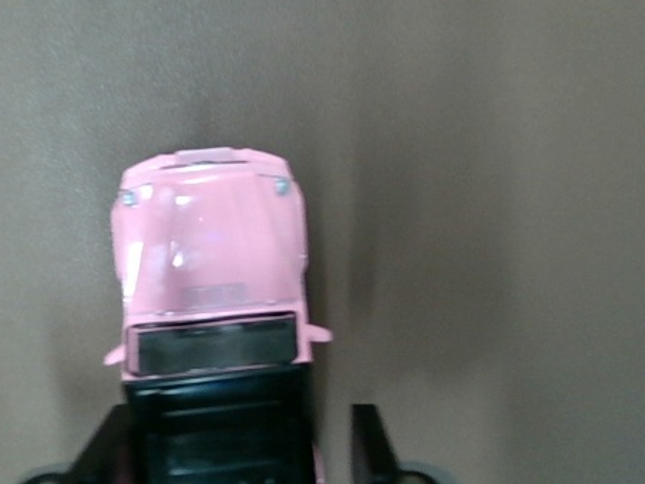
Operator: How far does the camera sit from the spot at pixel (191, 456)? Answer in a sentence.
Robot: It's about 127 mm away.
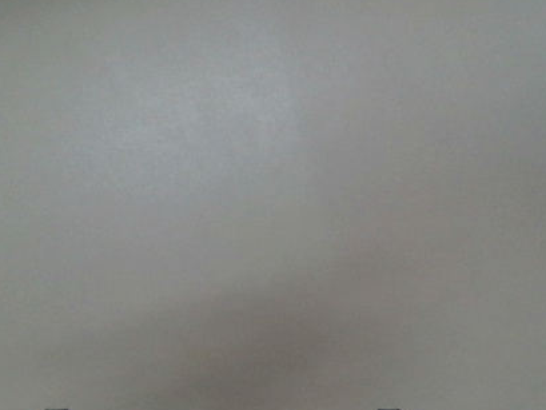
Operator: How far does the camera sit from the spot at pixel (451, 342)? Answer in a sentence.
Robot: It's about 628 mm away.
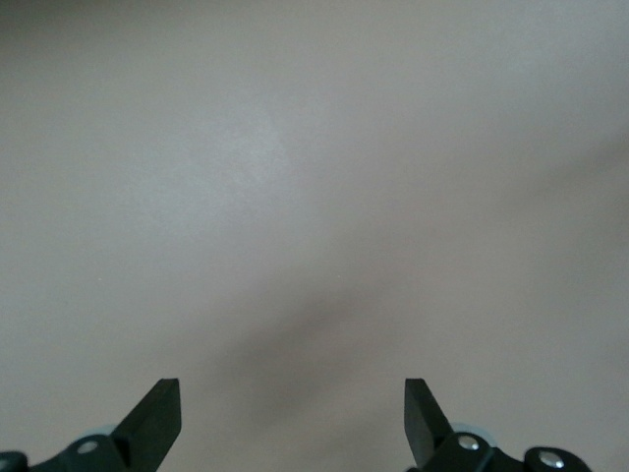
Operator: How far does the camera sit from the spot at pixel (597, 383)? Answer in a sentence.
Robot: It's about 567 mm away.
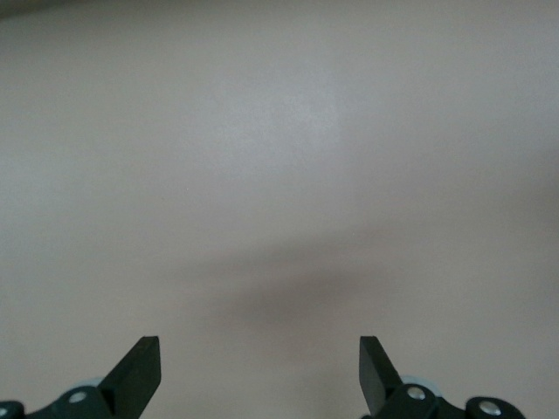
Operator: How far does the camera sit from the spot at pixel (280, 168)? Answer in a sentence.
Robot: It's about 565 mm away.
